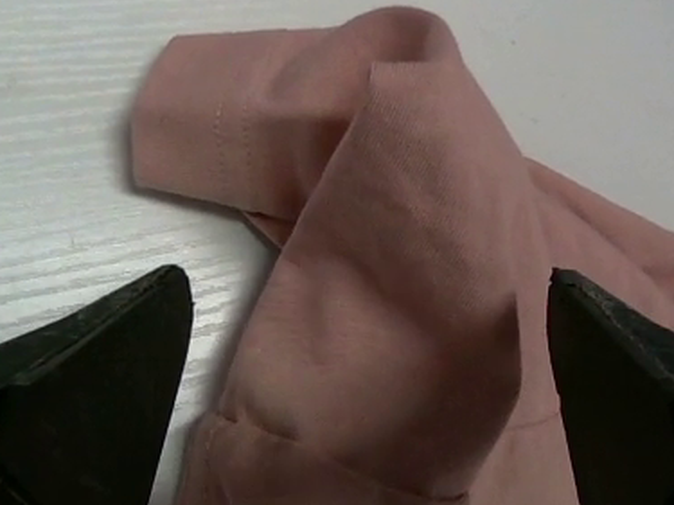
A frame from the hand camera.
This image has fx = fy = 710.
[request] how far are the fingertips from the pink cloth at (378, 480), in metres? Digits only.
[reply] 0.041
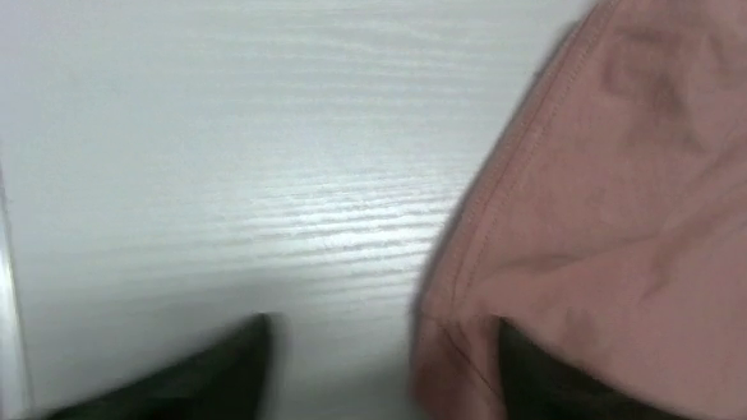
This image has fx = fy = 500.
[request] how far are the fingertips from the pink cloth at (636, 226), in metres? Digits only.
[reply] 0.101
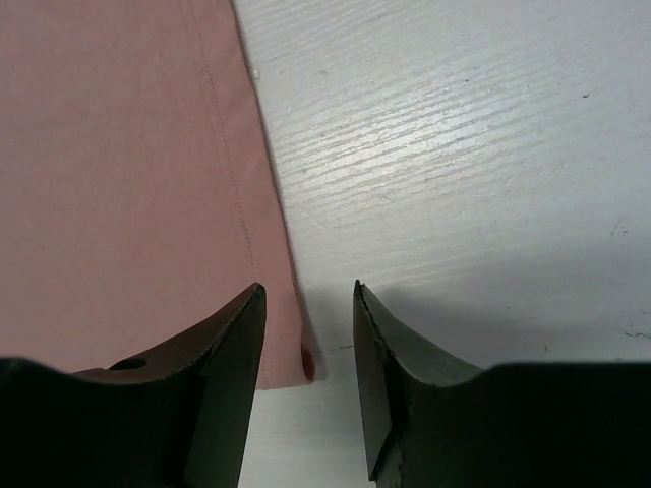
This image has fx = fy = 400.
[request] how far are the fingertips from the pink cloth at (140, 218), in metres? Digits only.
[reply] 0.111
